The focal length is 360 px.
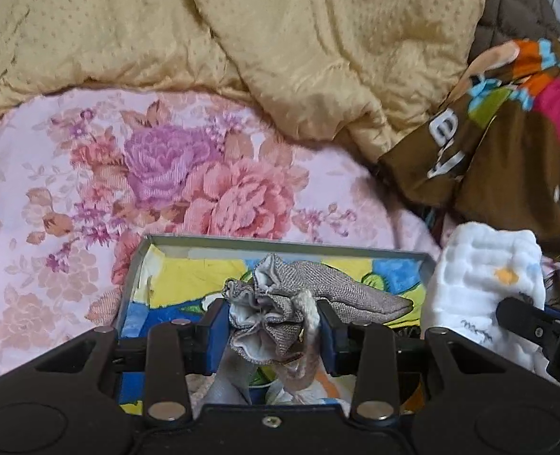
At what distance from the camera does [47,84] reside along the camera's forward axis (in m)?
0.394

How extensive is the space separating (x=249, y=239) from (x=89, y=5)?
0.478m

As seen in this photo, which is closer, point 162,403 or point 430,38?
point 162,403

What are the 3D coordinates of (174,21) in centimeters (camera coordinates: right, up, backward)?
(-17.4, 34.3, -50.1)

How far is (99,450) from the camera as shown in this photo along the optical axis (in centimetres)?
4.5

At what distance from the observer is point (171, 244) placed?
1.245 ft

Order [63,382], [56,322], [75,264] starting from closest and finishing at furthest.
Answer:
1. [63,382]
2. [56,322]
3. [75,264]

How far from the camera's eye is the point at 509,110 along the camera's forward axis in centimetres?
43.1

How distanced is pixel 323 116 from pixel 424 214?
8.39 inches

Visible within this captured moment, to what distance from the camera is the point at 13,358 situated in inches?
8.18

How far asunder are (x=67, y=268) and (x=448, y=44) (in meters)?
0.655

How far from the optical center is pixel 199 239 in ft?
1.268

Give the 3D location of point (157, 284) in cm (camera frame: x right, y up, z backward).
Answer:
(-12.6, -5.8, -34.8)

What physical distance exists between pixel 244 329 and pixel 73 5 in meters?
0.589

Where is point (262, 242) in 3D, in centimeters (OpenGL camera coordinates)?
(-2.0, -1.7, -40.4)

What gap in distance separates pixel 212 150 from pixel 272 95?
11.7cm

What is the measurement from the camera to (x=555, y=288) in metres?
0.377

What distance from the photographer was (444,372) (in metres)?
0.073

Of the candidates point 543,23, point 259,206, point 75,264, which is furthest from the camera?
point 543,23

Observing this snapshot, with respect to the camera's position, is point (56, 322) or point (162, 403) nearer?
point (162, 403)

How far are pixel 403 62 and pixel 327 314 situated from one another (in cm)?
56.6

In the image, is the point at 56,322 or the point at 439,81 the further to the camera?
the point at 439,81

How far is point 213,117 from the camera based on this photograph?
1.605ft
